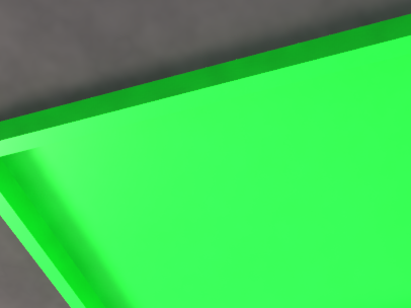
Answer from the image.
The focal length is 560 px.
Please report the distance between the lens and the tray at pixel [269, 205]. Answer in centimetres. 24.8 centimetres
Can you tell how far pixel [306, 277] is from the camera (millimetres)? 274 millimetres
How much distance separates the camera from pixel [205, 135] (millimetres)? 227 millimetres
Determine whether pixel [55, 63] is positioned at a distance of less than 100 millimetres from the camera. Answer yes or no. No
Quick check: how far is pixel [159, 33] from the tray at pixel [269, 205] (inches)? 3.5 inches
